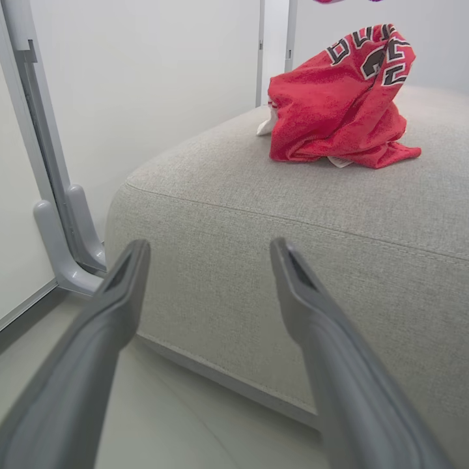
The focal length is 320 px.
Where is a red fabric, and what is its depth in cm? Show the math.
Pixel: (341, 121)
Endpoints: (273, 103), (394, 95)
Apparent size = sqrt((394 - 273)**2 + (103 - 95)**2) = 121 px
Physical size ~ 12.1 cm
Distance = focal length * physical size / apparent size = 320 * 12.1 / 121 = 32.0 cm
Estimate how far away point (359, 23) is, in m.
1.125
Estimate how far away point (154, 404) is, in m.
0.491
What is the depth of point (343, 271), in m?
0.277
